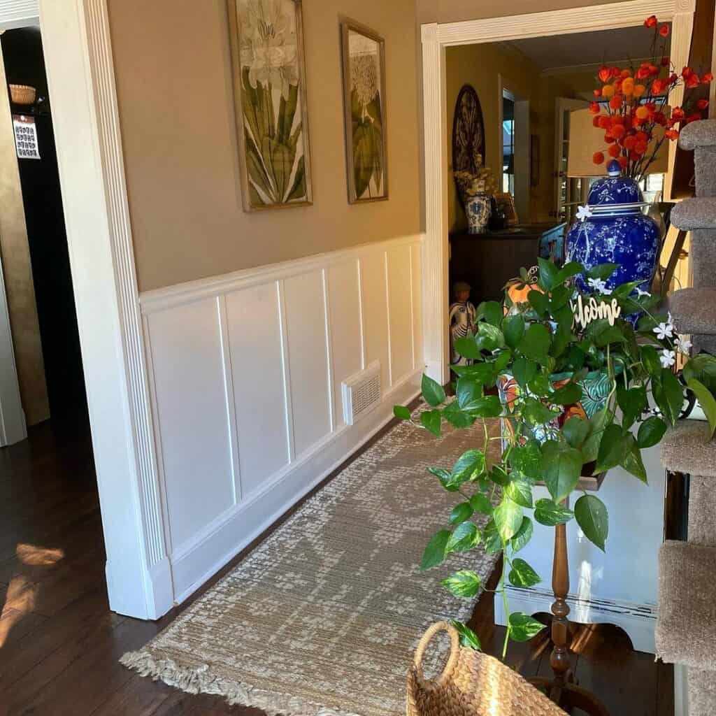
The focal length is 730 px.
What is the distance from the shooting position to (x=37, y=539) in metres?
2.77

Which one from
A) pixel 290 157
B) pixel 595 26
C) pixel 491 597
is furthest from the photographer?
pixel 595 26

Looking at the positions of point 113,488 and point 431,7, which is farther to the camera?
point 431,7

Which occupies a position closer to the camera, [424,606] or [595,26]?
[424,606]

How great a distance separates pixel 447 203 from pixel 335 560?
9.19ft

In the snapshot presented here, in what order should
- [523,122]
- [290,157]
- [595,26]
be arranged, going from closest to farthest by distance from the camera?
[290,157] < [595,26] < [523,122]

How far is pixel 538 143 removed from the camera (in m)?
7.39

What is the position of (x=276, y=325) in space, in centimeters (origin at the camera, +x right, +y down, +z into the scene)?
(-32, -13, 287)

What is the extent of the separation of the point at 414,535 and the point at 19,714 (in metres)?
1.37

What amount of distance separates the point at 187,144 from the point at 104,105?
1.29ft

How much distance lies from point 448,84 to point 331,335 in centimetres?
250

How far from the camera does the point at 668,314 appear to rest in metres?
1.45

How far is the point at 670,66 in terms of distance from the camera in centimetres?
411

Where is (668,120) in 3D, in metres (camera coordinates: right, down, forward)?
(0.84, -0.64, 1.98)

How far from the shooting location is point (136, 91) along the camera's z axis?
6.85 ft

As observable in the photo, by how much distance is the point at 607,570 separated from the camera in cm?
201

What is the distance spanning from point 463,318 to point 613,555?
2985 millimetres

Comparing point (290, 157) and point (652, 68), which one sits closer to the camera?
point (652, 68)

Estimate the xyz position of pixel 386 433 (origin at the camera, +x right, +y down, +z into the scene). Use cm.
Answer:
(15, 39, 379)

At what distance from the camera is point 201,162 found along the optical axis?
2.39 m

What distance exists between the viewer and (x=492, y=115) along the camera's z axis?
607 centimetres

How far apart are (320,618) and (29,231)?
10.4ft

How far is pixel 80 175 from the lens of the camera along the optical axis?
6.48ft
